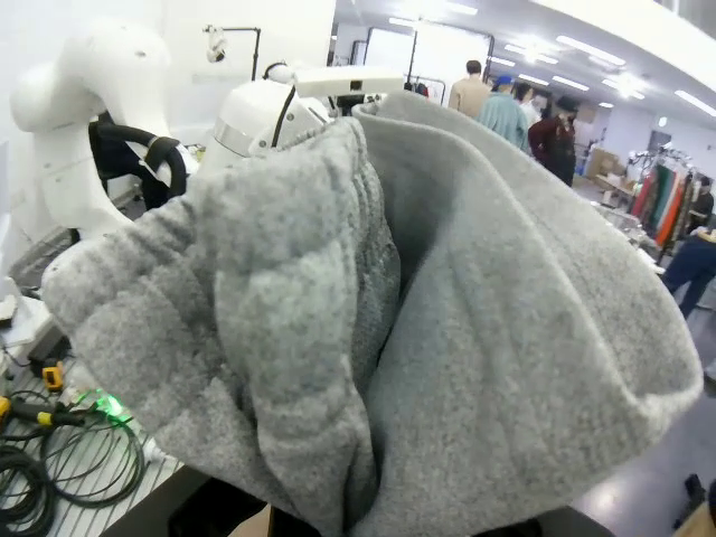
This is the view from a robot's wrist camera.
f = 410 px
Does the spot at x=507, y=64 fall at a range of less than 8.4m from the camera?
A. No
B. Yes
B

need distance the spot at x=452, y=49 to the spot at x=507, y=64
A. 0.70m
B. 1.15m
B

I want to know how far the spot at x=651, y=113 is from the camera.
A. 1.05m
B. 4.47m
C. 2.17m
B

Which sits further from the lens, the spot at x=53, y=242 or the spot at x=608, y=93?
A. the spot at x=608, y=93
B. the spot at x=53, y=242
A

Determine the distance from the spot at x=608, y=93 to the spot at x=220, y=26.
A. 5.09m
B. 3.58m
A

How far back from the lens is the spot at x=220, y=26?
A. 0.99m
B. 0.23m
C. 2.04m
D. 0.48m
C

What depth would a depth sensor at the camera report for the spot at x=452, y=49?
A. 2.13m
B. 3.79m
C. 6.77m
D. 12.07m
B

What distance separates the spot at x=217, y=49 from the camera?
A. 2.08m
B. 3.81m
A

